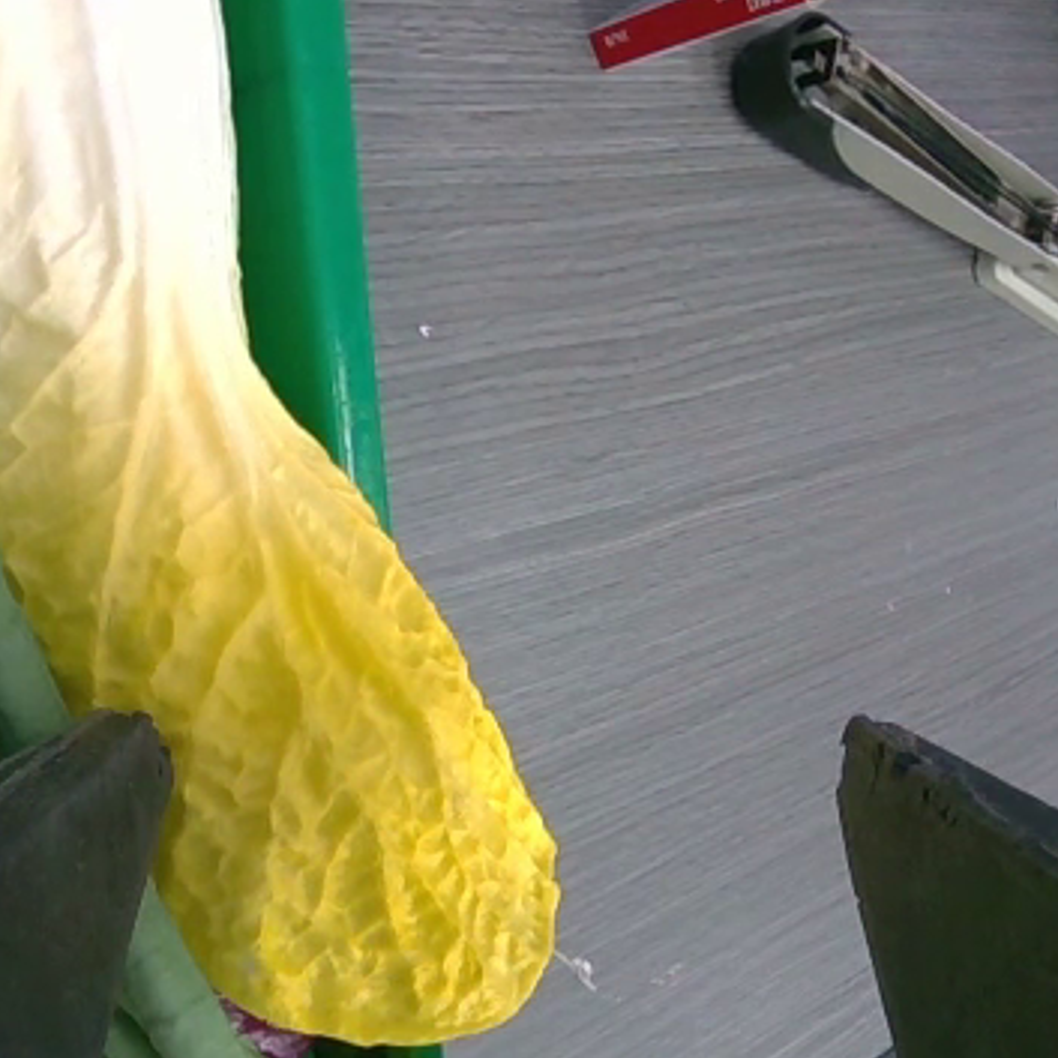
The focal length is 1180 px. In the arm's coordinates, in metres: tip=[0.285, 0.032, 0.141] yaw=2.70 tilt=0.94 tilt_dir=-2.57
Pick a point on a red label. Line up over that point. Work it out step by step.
Red label: pixel (702, 13)
Where the gripper would land: (390, 705)
Gap right in the image: about 0.120 m
Gap up in the image: about 0.139 m
Image right, in the arm's axes = (cos(yaw), sin(yaw)) = (cos(2.70), sin(2.70)) = (-0.904, 0.427)
Image up, in the arm's axes = (-sin(yaw), cos(yaw)) = (-0.427, -0.904)
Move = gap right * image right + gap up * image up = 0.120 * (-0.904, 0.427) + 0.139 * (-0.427, -0.904) = (-0.168, -0.074) m
Goal = tip + move = (0.285, 0.032) + (-0.168, -0.074) = (0.117, -0.042) m
Length of the move = sqrt((-0.168)^2 + (-0.074)^2) = 0.184 m
Lined up before moving (within 0.02 m)? 0.184 >= 0.02, so no
